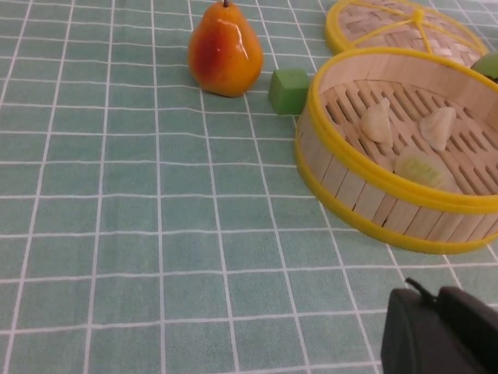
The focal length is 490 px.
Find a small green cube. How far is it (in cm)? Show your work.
Position in the image: (289, 86)
Edges: (288, 69), (288, 114)
Apparent size = 114 − 69 = 45 px
Real size ≈ 4.7 cm
Distance from the camera = focal length × real size ÷ apparent size = 490 × 4.7 ÷ 45 = 51.2 cm
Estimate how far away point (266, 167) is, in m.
0.460
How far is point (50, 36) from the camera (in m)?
0.560
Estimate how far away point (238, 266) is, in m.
0.378
